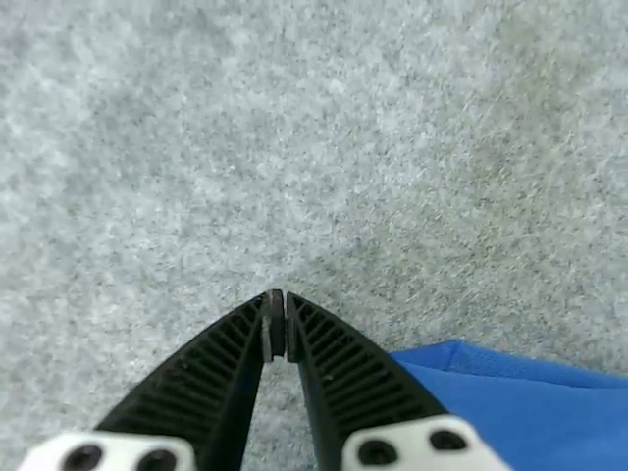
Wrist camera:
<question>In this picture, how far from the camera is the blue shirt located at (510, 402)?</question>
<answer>~13.1cm</answer>
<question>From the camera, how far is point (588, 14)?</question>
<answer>~13.7cm</answer>
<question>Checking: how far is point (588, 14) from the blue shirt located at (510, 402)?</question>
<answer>~12.0cm</answer>
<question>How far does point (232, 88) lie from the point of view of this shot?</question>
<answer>~13.0cm</answer>
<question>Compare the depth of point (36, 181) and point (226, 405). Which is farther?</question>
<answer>point (36, 181)</answer>
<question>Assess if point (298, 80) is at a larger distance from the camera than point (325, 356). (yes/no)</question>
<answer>yes</answer>
